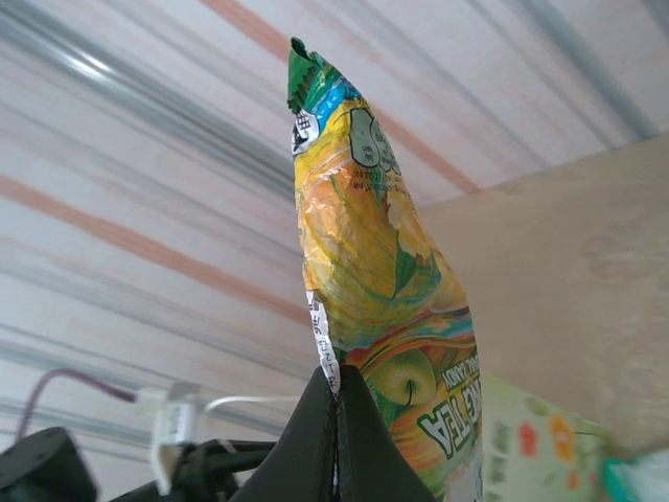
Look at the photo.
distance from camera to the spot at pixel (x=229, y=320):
79.5cm
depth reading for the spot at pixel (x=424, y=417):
10.5cm
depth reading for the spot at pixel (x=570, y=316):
49.2cm
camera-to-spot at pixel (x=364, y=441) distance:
6.1cm
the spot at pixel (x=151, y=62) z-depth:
69.7cm
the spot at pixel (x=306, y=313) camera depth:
88.0cm
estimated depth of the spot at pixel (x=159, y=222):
75.3cm
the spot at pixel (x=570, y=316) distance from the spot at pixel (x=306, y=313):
52.0cm
